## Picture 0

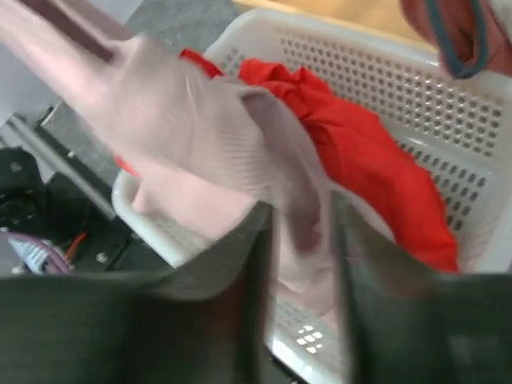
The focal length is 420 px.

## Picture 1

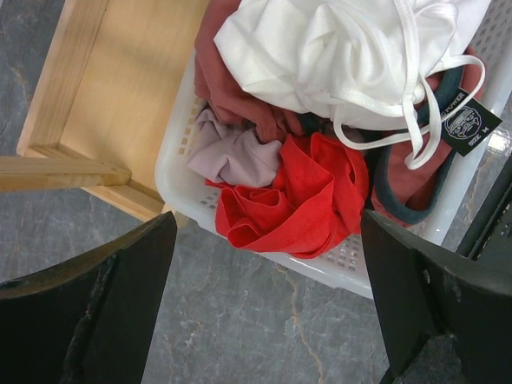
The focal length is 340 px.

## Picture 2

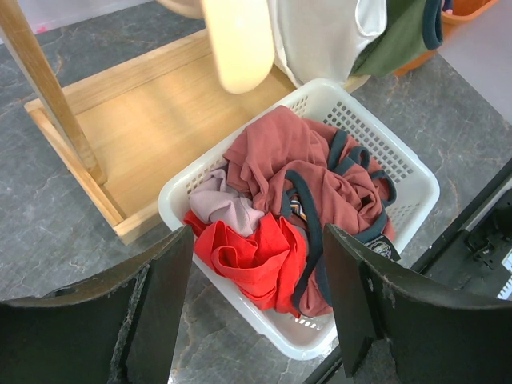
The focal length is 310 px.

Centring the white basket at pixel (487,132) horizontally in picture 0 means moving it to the left.
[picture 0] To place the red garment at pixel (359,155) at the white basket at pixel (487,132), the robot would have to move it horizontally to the right in the image.
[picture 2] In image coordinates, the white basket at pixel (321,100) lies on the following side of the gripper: right.
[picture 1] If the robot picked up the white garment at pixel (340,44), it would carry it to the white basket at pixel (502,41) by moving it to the right in the frame.
